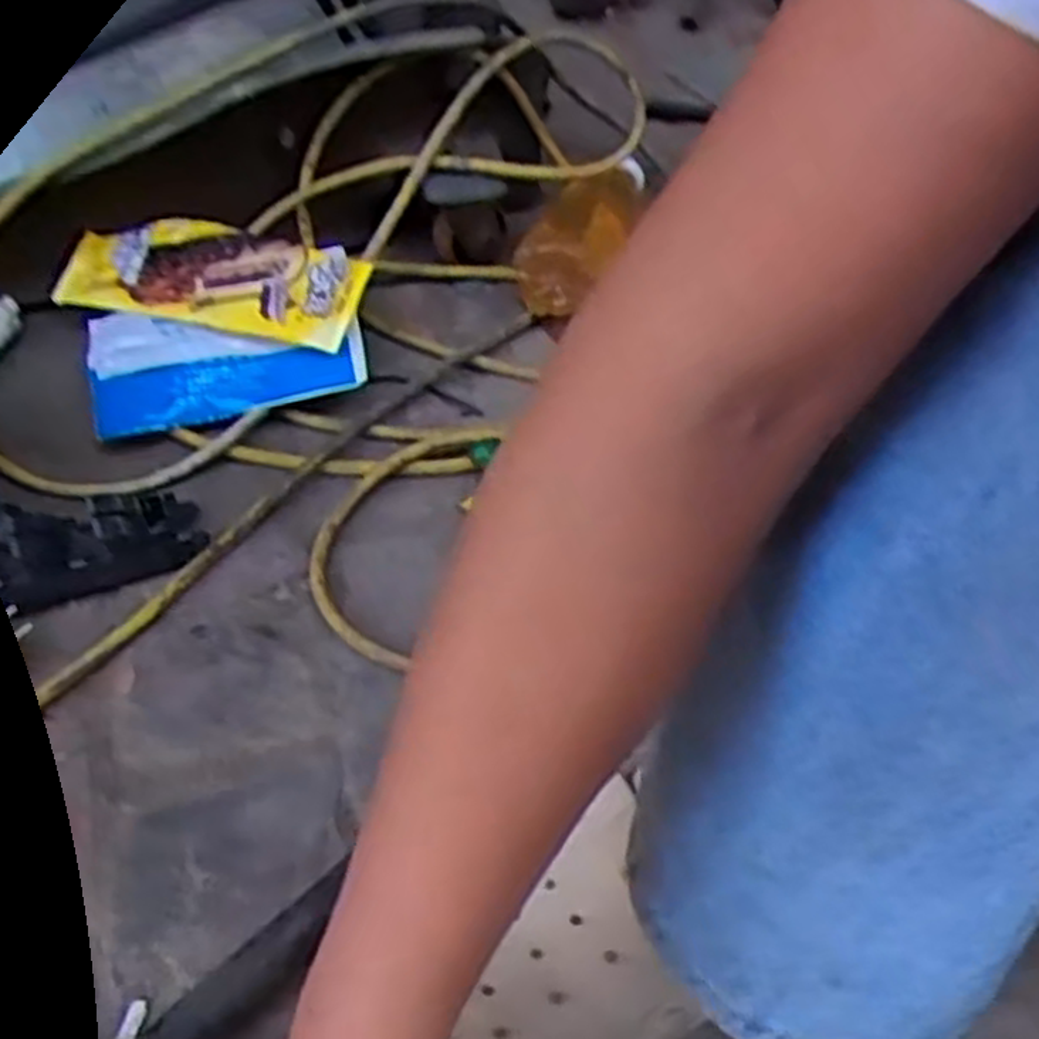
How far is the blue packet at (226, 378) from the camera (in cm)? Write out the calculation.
Edge pixels: (88, 381), (363, 341)
Real size ~ 18.2 cm
Size in the image = sqrt((363 - 88)**2 + (381 - 341)**2) = 278 px
Focal length ~ 1040 px
Distance = focal length * real size / size in the image = 1040 * 18.2 / 278 = 68.1 cm
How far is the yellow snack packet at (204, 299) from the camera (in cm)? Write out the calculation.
Edge pixels: (72, 252), (360, 303)
Real size ~ 19.9 cm
Size in the image = sqrt((360 - 72)**2 + (303 - 252)**2) = 292 px
Distance = focal length * real size / size in the image = 1040 * 19.9 / 292 = 70.9 cm
